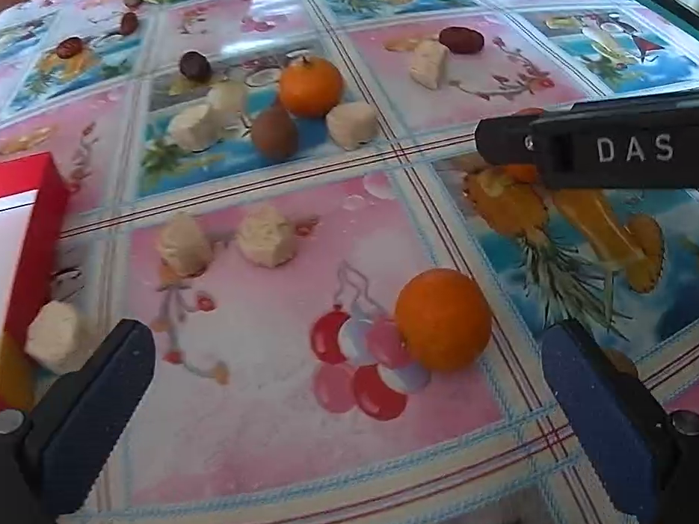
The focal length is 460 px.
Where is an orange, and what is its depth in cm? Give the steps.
Location: (441, 313)
Edges: (403, 337), (487, 301)
Apparent span = sqrt((487 - 403)^2 + (337 - 301)^2) = 91 px
Actual span ≈ 2.7 cm
Depth = focal length * actual span / apparent span = 460 * 2.7 / 91 = 13.6 cm
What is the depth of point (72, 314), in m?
0.136
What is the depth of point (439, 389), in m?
0.138
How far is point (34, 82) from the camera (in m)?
0.335
